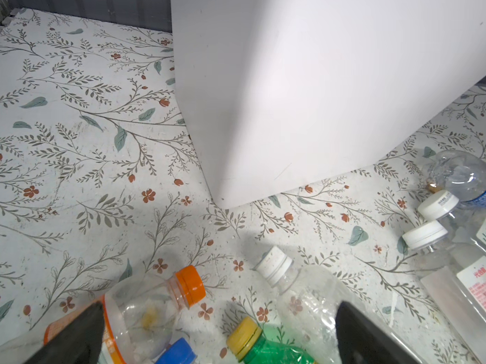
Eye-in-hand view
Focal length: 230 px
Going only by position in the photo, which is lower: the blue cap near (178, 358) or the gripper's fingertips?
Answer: The blue cap near (178, 358)
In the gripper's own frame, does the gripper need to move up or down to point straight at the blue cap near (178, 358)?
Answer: Down
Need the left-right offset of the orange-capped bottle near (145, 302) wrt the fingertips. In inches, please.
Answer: Left: 2.2 inches
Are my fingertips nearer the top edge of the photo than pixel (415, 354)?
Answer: Yes
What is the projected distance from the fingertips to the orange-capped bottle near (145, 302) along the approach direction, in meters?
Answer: 0.063 meters
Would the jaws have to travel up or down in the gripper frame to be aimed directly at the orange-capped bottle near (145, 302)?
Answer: Down
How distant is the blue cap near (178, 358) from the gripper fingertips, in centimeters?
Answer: 11.3 centimeters
